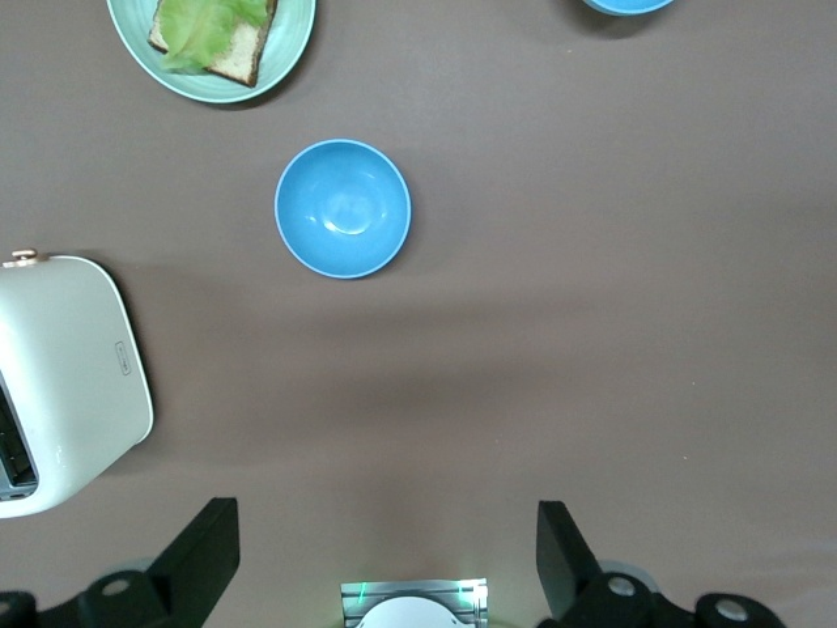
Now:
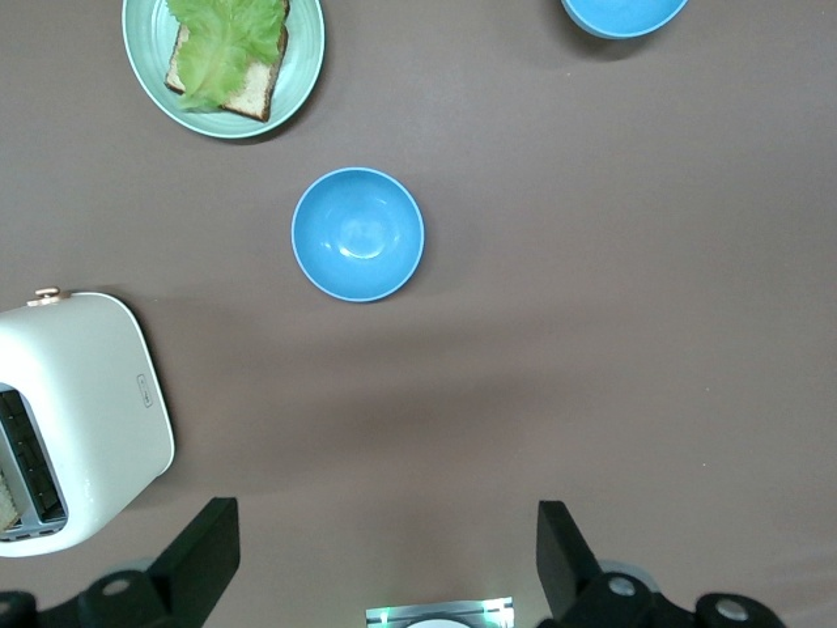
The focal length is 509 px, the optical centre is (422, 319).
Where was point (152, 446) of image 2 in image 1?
[130, 415]
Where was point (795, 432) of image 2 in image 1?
[778, 430]
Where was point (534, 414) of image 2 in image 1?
[516, 399]
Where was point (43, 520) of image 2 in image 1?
[15, 483]
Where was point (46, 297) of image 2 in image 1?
[23, 259]
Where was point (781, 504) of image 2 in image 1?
[759, 500]
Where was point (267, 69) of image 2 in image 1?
[255, 32]
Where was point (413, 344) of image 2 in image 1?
[397, 324]
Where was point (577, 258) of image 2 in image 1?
[568, 244]
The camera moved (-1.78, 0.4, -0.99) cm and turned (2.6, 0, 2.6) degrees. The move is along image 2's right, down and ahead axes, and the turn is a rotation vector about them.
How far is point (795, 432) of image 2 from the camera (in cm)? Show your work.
Match in image 1: (778, 430)
Lens distortion: small
With the camera's turn undone = (778, 430) rotated by (-2.6, 0, -2.6) degrees = (787, 438)
Parallax in x = 787 − 795 = -8 px, too small to triangulate
Depth by eye ≈ 61.7 cm
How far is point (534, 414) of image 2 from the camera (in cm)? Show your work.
Match in image 1: (516, 399)
Lens distortion: small
With the camera's turn undone = (516, 399) rotated by (-2.6, 0, -2.6) degrees = (521, 418)
Parallax in x = 521 − 534 = -13 px
Pixels from centre = 521 − 422 = 99 px
Depth = (focal length × move right − pixels from centre × move ahead) / parallax = (509 × (-1.78) − 99 × (-0.99)) / (-13) = (-906.02 − (-98.01)) / (-13) = -808.01 / (-13) = 62.2 cm
